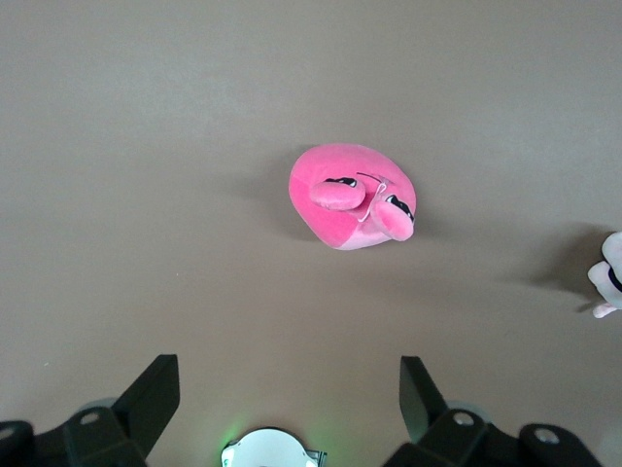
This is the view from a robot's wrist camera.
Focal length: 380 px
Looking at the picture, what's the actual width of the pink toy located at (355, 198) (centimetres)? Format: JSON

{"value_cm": 17.1}

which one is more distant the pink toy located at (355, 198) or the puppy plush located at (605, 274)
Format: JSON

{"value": "puppy plush"}

